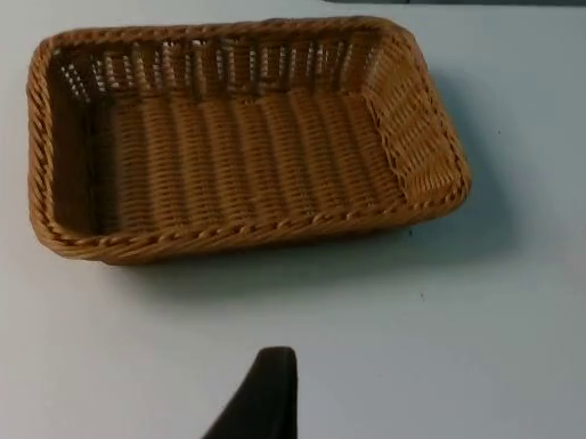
<question>Turning the picture 90 degrees clockwise into portrait, which half would hold the basket at 197,138, the top or bottom?</question>
<answer>top</answer>
<question>If the basket at 197,138 were knocked straight sideways toward the closer of the photo's left and right edges, which edge would it head for, left or right?</question>
<answer>left</answer>
